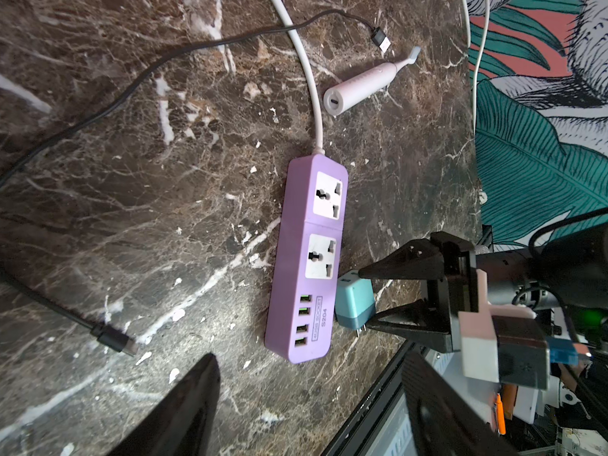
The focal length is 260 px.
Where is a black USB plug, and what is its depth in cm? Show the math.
Location: (110, 336)
Opposite edges: (93, 328), (136, 350)
Apparent span = √((136 − 93)² + (350 − 328)²) = 48 px
Real span ≈ 2.7 cm
Distance = focal length × real span ÷ apparent span = 260 × 2.7 ÷ 48 = 14.6 cm
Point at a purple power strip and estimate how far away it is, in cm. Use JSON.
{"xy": [297, 338], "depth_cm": 19.8}
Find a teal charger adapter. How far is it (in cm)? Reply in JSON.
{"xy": [355, 298], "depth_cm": 23.7}
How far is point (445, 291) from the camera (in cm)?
21.4
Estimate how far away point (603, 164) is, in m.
0.55
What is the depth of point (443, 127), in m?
0.49
